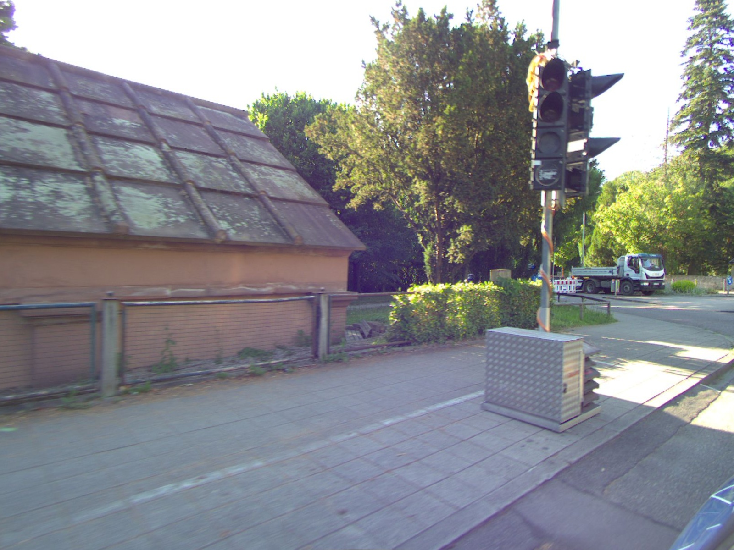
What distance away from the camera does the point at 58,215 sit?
5093 mm

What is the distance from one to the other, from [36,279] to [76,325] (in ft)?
2.16

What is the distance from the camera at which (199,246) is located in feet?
20.5

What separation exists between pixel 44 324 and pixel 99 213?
1.36m

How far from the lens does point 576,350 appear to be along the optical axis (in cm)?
772

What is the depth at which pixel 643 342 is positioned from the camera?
349 inches

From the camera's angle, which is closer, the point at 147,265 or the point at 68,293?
the point at 68,293

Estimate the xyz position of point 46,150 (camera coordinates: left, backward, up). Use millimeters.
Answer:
(4274, -5984, 1595)

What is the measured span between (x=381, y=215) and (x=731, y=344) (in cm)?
1836

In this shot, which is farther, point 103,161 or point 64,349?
point 103,161

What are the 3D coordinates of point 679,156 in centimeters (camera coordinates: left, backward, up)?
(-3080, -4519, 1126)

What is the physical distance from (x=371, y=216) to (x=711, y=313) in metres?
15.2

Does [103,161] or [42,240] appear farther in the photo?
[103,161]

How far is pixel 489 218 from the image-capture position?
9.60m

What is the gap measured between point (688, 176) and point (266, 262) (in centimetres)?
5001

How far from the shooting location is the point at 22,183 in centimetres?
526

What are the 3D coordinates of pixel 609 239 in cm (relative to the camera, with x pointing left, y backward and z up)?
(-2765, -5228, 396)

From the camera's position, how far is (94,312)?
436cm

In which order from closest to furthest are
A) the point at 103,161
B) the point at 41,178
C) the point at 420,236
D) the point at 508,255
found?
1. the point at 41,178
2. the point at 103,161
3. the point at 420,236
4. the point at 508,255

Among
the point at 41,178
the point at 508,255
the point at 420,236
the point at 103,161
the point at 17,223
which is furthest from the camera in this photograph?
the point at 508,255

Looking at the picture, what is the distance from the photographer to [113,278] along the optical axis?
5.56 m

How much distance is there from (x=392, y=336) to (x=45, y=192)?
518 centimetres

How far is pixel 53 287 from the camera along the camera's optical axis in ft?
16.8
